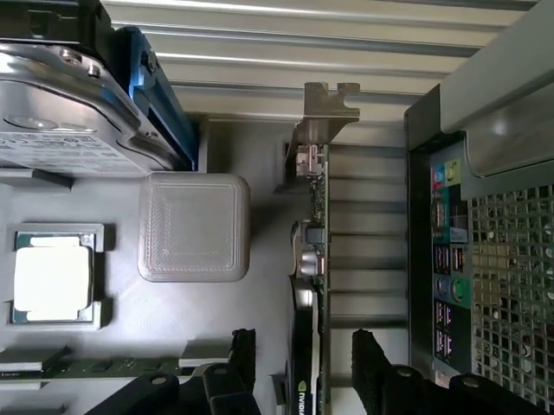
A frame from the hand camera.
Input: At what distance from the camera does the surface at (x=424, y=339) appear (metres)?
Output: 0.218 meters
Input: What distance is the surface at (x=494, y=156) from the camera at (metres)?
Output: 0.167 meters
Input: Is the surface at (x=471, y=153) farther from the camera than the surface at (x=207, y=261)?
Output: yes
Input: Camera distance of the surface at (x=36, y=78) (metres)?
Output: 0.086 meters
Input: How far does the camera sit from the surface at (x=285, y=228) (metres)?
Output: 0.230 meters
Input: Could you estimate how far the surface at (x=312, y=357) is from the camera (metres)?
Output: 0.149 meters
